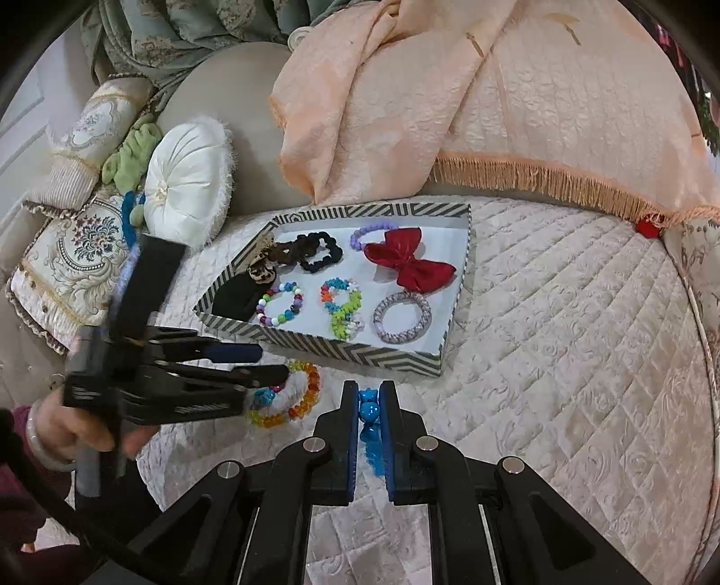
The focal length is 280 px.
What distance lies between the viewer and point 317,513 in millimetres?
162

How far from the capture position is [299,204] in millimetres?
595

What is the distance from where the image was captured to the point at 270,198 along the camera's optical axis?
24.45 inches

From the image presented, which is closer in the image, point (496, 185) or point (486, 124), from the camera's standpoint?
point (486, 124)

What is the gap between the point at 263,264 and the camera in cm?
32.9

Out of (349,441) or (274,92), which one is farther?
(274,92)

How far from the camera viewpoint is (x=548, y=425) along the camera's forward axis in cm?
15.9

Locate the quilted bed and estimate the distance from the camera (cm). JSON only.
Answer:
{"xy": [563, 338], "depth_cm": 19.9}

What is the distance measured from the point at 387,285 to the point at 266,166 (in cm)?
48.5

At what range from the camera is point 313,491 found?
0.065 meters

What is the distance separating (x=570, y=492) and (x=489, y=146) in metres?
0.408

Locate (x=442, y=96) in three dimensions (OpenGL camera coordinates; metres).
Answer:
(0.111, 0.307, -0.280)

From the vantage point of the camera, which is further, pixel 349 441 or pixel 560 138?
pixel 560 138

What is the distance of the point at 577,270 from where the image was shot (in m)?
0.238

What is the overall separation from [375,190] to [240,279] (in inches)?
10.65

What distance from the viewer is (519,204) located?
13.62 inches

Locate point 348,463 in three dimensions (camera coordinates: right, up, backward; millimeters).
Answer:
(-4, -42, -74)

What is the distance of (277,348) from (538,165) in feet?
1.405
